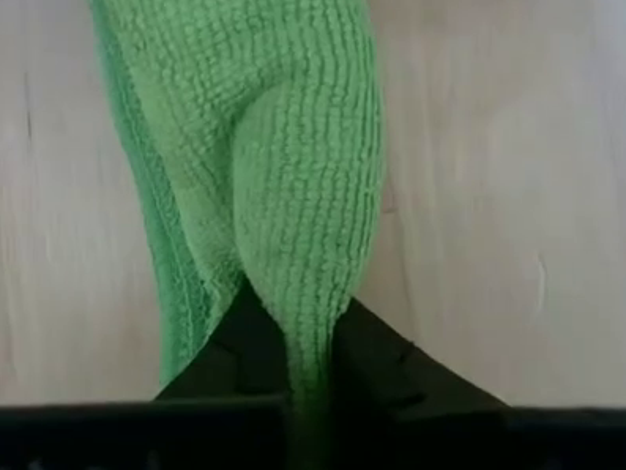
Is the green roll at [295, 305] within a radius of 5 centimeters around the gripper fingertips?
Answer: yes
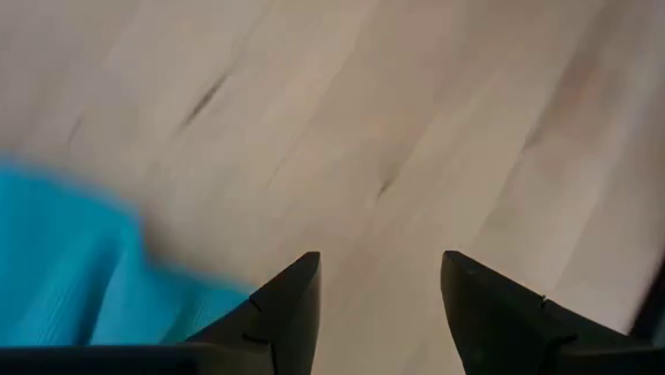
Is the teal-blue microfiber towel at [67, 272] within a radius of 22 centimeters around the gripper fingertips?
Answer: yes
